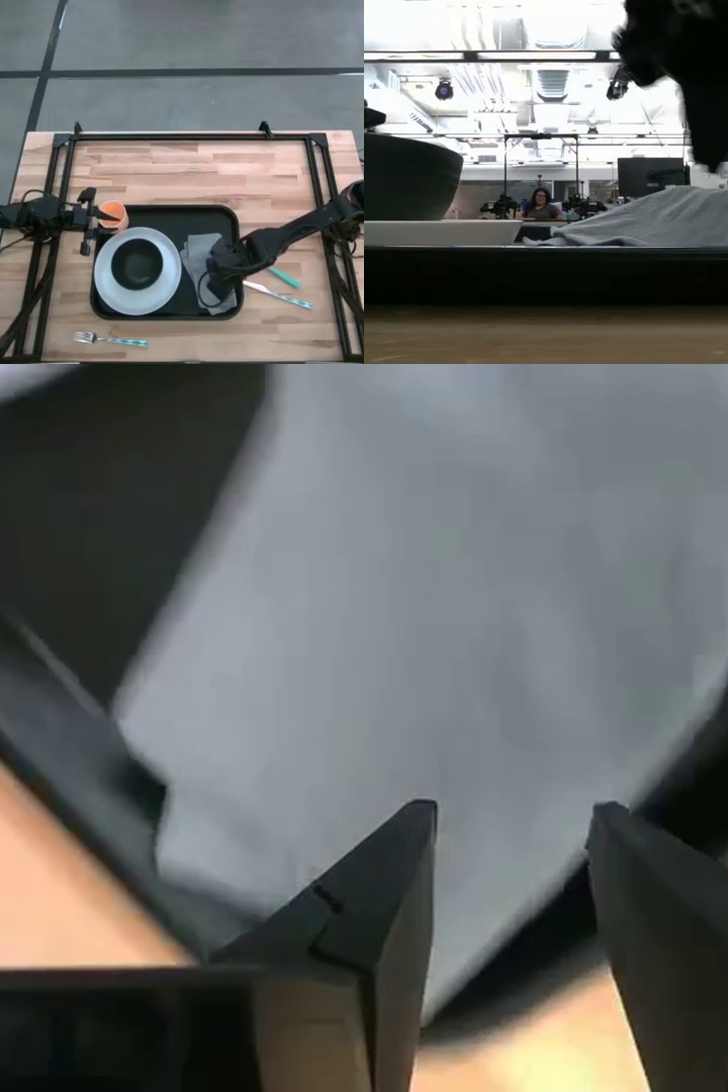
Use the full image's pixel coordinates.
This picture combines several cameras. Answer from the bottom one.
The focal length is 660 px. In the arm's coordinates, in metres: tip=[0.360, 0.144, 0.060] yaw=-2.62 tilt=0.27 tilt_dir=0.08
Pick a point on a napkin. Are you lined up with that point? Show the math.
Napkin: at (508, 587)
Going straight down, the gripper lands at: (561, 746)
Offset right in the image ~ -0.014 m
Offset up in the image ~ 0.038 m
Image right, in the arm's axes = (cos(yaw), sin(yaw)) = (cos(-2.62), sin(-2.62)) = (-0.867, -0.498)
Image up, in the arm's axes = (-sin(yaw), cos(yaw)) = (0.498, -0.867)
Move = offset right * image right + offset up * image up = -0.014 * (-0.867, -0.498) + 0.038 * (0.498, -0.867) = (0.031, -0.026) m
Goal = tip + move = (0.360, 0.144) + (0.031, -0.026) = (0.391, 0.118) m
Distance to move = sqrt(0.031**2 + (-0.026)**2) = 0.040 m
Lined up (within 0.02 m)? 0.040 >= 0.02, so no
